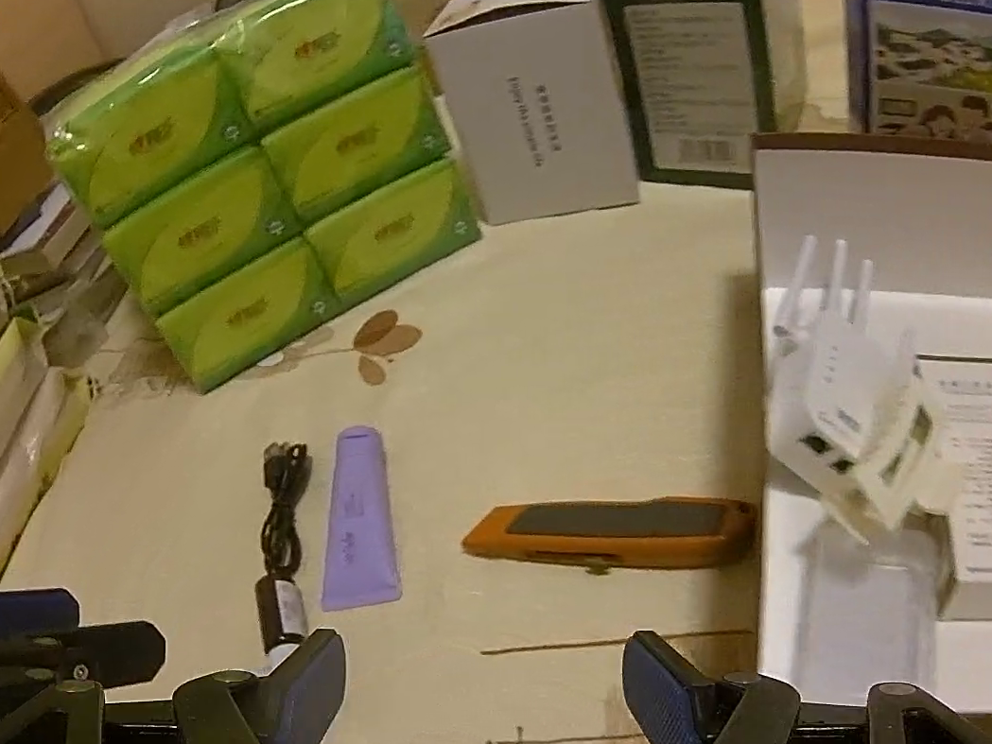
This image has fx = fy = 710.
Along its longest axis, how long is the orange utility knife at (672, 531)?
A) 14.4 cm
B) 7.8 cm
A

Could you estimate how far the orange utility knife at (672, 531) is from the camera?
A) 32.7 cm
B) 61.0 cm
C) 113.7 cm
A

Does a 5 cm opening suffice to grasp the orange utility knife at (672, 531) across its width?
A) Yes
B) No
A

